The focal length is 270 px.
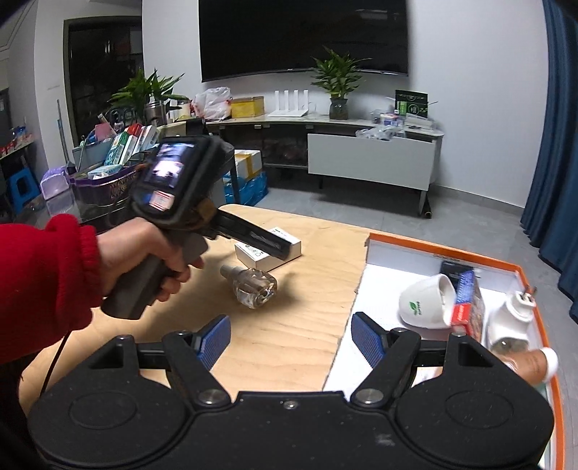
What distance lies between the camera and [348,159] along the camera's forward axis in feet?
4.00

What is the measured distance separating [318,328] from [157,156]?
0.25 metres

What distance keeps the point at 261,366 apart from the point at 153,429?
22.5cm

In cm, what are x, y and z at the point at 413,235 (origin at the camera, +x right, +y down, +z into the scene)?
(58.9, -8.6, 119.1)

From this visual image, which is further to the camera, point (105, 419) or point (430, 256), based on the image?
point (430, 256)

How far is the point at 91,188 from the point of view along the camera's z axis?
0.44 metres

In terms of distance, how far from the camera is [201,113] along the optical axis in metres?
1.49

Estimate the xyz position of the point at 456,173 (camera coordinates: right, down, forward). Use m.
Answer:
(1.072, -0.516, 1.437)

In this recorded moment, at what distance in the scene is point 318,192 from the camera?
157.9 centimetres

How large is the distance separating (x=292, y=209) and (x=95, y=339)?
122.1cm

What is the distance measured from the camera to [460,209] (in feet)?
4.62

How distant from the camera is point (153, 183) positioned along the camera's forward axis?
0.21m

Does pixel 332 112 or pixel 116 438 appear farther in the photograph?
pixel 332 112

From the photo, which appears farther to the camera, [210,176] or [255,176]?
[255,176]

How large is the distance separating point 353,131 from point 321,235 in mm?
1010

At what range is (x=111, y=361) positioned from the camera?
7.1 centimetres

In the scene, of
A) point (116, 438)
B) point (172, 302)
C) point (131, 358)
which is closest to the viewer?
point (116, 438)

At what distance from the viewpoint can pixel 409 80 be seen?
4.063 ft

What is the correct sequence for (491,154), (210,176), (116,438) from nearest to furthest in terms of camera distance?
1. (116,438)
2. (210,176)
3. (491,154)

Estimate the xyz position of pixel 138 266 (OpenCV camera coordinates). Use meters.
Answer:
(-0.136, 0.011, 0.215)

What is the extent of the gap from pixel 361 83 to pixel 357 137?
0.51 meters

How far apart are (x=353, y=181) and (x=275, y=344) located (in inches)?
62.72

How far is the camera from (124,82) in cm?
275.7
